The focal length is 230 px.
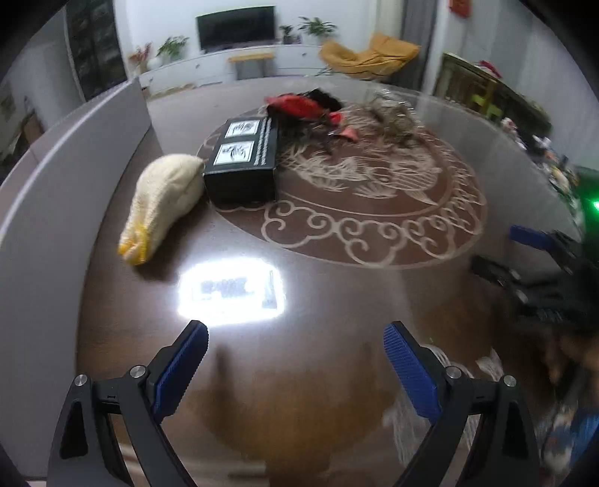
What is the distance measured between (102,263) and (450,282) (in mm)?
302

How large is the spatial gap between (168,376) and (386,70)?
7.307 ft

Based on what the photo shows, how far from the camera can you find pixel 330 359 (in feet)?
0.417

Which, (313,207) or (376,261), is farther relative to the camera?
(313,207)

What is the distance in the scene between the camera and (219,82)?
6.579 feet

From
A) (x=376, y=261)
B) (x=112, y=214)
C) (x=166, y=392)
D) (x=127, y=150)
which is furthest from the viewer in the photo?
(x=127, y=150)

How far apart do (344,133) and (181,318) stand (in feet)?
0.856

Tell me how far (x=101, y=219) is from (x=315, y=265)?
225 mm

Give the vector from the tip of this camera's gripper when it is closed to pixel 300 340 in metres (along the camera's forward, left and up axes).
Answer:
(0.003, -0.004, -0.014)

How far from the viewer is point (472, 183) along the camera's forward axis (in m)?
0.230

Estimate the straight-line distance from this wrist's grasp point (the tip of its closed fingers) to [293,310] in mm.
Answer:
13

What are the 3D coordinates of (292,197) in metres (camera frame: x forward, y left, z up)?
(0.195, 0.001, 0.054)

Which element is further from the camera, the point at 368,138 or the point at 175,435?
the point at 368,138

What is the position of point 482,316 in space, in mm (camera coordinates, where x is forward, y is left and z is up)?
(137, -154, -47)

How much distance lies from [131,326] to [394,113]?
359 mm

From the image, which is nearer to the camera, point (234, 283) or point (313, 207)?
point (234, 283)

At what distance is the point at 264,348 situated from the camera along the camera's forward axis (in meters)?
0.130

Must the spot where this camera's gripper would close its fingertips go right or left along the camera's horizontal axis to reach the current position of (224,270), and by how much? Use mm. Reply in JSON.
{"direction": "left", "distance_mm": 49}

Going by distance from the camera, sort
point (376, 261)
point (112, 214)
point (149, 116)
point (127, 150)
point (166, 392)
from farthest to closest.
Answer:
point (149, 116), point (127, 150), point (112, 214), point (376, 261), point (166, 392)

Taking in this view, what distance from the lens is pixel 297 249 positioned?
0.549 ft

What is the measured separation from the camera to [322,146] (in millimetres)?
244

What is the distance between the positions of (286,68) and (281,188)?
2.779 meters

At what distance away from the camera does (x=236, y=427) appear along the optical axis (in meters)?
0.103

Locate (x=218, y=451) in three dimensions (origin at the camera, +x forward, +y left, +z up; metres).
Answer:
(0.094, 0.044, -0.112)

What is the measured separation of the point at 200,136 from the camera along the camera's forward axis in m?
0.263

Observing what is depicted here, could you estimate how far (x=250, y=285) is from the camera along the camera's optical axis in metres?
0.152

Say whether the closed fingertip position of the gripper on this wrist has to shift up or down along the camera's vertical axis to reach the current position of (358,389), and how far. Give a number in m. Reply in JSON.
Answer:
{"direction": "down", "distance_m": 0.042}
